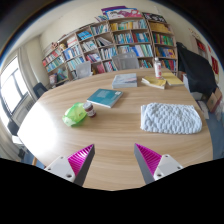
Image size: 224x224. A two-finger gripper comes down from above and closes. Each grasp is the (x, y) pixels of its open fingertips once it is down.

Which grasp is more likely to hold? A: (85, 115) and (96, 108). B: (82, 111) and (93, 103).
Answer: B

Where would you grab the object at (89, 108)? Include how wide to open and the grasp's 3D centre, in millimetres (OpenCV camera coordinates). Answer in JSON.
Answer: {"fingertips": [[83, 111], [94, 105]], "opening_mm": 76, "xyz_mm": [-139, -21, 513]}

